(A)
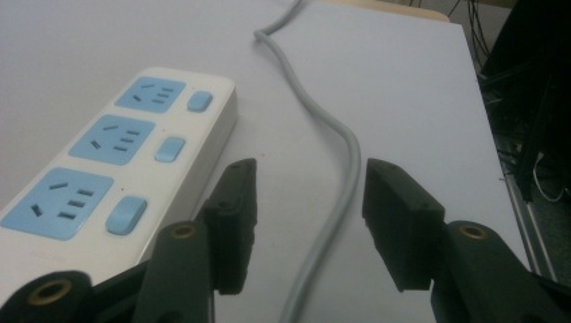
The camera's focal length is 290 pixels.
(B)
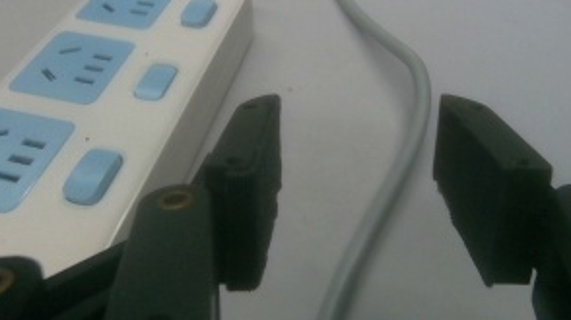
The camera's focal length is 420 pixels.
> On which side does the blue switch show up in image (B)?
left
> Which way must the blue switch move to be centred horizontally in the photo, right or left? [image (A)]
right
